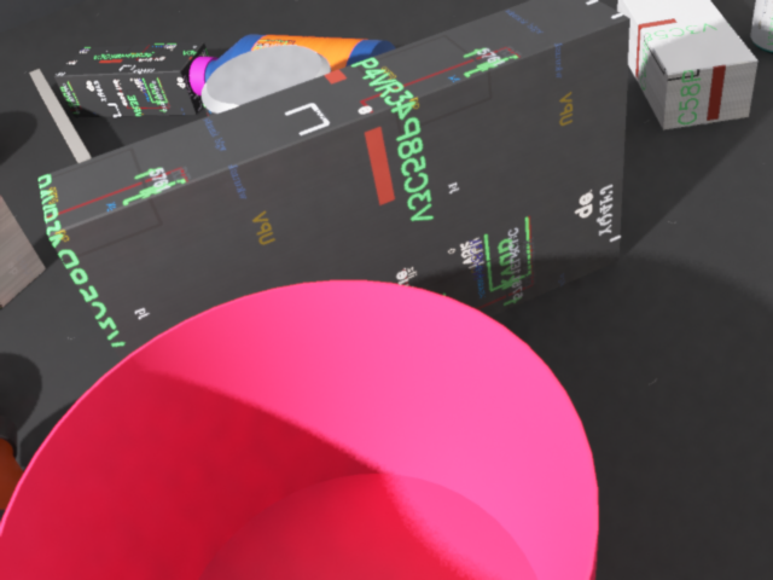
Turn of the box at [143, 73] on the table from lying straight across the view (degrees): 13
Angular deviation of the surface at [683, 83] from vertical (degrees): 0
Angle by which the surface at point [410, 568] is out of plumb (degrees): 90
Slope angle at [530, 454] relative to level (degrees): 85
